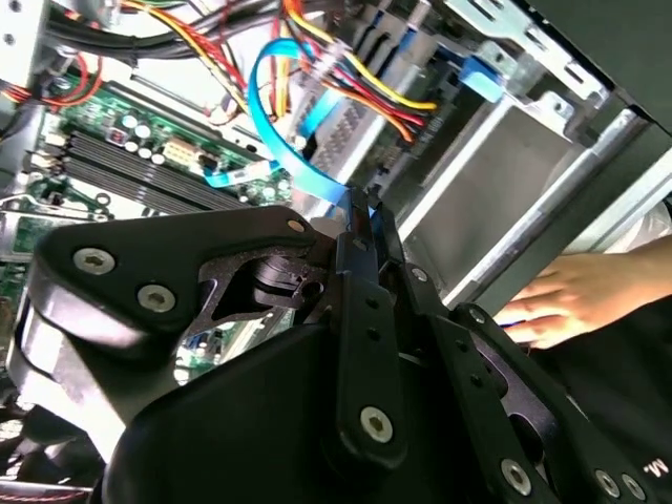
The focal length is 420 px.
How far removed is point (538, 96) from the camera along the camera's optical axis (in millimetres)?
165

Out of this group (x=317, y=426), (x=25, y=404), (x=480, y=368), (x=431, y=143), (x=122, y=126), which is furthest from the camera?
(x=25, y=404)

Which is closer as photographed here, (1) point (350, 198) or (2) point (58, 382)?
(2) point (58, 382)

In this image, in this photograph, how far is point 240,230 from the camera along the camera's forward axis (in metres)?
0.099

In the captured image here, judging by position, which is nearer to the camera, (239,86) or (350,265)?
(350,265)

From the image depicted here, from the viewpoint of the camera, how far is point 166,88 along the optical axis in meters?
0.281

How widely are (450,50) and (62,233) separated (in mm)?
144

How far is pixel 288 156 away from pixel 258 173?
0.370 feet

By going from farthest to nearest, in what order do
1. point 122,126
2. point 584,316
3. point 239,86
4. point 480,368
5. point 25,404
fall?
point 584,316 > point 25,404 > point 122,126 > point 239,86 > point 480,368

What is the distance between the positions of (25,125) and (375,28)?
237 mm

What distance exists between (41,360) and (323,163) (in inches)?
6.34

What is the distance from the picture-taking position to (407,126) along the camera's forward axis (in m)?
0.162

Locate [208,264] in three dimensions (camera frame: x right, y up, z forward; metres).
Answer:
(-0.026, -0.003, 0.086)

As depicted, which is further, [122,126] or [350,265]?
[122,126]

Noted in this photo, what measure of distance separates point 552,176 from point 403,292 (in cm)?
11.9

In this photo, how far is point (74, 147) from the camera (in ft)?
0.914

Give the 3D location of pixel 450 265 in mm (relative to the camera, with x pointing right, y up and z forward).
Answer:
(70, -9, 251)

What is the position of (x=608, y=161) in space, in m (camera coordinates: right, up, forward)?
(0.113, 0.037, 0.170)

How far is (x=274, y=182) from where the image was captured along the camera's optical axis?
12.74 inches

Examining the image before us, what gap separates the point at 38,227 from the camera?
31.7cm

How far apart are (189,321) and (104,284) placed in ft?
0.049

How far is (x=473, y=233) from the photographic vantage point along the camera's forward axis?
245 millimetres

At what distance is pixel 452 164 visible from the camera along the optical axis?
0.180 m
